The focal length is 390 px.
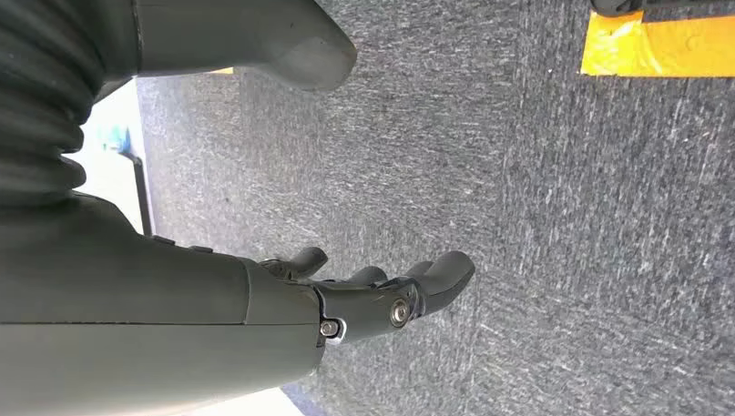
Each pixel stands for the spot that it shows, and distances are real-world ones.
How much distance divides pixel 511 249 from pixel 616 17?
0.34 metres

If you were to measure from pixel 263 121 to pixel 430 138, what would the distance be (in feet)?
2.16

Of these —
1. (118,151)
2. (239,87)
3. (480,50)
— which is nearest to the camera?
(480,50)

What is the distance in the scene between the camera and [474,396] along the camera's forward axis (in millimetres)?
747

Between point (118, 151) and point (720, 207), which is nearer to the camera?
point (720, 207)

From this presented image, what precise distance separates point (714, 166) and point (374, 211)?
1.897ft

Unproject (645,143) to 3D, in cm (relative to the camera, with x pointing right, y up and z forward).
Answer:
(33.4, 7.8, 47.4)

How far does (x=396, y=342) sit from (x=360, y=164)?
41.9 cm

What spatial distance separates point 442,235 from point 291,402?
103.2cm

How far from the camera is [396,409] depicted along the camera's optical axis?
3.104ft

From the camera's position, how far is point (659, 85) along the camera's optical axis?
0.46 metres

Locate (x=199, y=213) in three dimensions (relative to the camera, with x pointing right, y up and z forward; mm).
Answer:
(-797, -26, 1848)

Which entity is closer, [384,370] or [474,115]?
[474,115]

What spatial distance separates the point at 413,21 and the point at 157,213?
2.38 meters

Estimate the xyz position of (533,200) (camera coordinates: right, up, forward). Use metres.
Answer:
(0.250, 0.011, 0.594)

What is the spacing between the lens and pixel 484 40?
60.8cm

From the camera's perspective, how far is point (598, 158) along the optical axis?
516 millimetres

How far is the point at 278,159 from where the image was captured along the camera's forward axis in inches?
46.33

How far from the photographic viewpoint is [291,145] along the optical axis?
1100 millimetres

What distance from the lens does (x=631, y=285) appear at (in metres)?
0.51

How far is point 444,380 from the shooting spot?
802 millimetres

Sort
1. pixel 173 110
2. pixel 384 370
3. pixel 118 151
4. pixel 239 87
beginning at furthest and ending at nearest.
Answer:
pixel 118 151
pixel 173 110
pixel 239 87
pixel 384 370
